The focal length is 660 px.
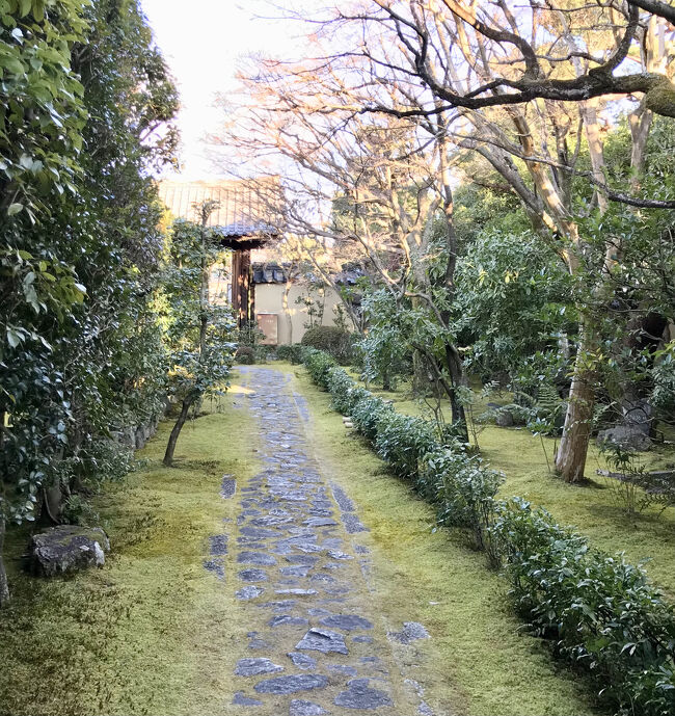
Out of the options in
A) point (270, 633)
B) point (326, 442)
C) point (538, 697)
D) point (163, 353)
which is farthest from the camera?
point (326, 442)

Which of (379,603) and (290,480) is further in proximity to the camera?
(290,480)

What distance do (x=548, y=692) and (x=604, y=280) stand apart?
2.78m

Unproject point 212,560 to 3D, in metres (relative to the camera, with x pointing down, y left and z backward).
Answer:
(1.66, 1.03, -5.38)

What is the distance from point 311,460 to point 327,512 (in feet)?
8.85

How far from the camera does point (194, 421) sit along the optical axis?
40.2 feet

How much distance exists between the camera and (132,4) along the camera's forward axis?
6.32 metres

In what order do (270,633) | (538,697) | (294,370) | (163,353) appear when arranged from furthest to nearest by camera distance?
1. (294,370)
2. (163,353)
3. (270,633)
4. (538,697)

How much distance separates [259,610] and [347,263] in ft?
59.7

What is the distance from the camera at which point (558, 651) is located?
13.0 ft

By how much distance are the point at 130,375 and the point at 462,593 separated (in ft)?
13.1

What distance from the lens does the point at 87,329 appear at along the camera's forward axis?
197 inches

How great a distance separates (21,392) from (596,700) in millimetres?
3492

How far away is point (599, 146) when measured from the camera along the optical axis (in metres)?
7.70

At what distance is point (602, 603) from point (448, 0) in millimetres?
3670

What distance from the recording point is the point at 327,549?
5.83m

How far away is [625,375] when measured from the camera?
5.20 metres

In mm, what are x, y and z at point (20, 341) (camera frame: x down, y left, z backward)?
(-86, 1646, -3408)

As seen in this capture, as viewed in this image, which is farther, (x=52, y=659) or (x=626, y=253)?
(x=626, y=253)

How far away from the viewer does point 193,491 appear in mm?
7527

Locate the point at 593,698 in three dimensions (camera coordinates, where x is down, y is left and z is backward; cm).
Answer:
(179, -134, -345)

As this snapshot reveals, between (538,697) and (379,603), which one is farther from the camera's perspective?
(379,603)

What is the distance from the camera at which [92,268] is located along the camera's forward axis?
531 centimetres
